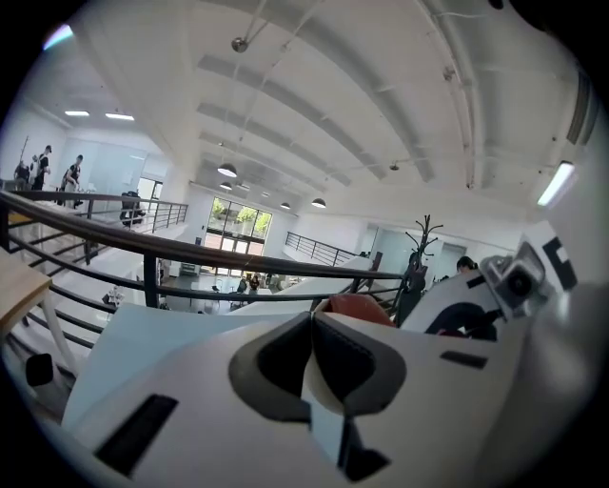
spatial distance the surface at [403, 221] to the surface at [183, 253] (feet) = 15.3
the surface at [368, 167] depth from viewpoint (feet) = 12.5
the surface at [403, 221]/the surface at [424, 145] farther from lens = surface at [403, 221]
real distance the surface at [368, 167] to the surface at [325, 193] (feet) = 8.9
